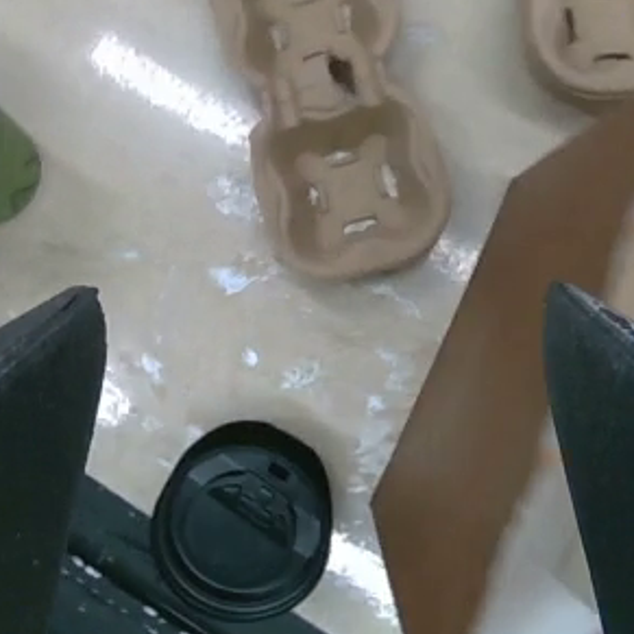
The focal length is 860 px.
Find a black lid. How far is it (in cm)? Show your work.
Pixel: (240, 519)
Endpoints: (240, 423), (240, 619)
Size in pixels = 619 − 423 = 196 px
True size ≈ 9.8 cm
Depth = focal length × true size / size in pixels = 860 × 9.8 / 196 = 43.0 cm
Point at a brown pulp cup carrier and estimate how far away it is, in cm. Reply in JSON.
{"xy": [351, 192], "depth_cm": 51.8}
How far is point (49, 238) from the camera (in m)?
0.53
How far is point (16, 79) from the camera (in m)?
0.54
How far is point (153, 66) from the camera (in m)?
0.54
